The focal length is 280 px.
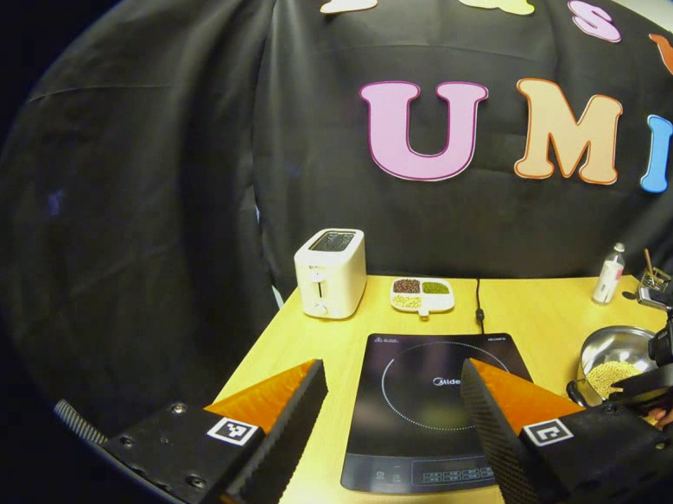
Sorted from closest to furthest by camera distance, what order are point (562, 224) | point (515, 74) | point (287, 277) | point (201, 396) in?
point (515, 74)
point (562, 224)
point (201, 396)
point (287, 277)

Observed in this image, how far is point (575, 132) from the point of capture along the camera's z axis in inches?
16.53

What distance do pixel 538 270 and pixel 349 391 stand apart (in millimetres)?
635

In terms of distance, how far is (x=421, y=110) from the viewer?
563mm

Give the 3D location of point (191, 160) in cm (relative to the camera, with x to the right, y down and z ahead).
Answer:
(-36.7, -24.3, 57.7)

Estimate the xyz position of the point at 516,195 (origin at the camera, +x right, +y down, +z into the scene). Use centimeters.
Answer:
(43.9, -16.2, 56.6)

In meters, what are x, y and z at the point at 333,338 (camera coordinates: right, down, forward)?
(-0.012, 0.195, 0.527)

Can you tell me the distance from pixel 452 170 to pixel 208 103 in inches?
25.72

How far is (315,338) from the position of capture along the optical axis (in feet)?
1.73

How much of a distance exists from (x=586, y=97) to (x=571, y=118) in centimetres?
10.6

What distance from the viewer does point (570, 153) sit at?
1.480ft

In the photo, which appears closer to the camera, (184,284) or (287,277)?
(184,284)

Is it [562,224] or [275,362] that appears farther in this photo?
[562,224]

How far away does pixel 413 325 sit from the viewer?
1.805ft

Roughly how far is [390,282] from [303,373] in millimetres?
625

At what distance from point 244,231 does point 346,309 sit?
422 millimetres

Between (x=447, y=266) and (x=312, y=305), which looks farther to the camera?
(x=447, y=266)

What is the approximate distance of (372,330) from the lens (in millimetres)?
543

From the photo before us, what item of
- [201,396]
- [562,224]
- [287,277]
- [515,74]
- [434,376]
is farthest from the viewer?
[287,277]

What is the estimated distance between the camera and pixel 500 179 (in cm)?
56.4

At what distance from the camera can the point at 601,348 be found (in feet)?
0.95

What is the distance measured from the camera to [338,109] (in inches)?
24.72

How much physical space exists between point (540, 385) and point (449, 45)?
2.832 feet
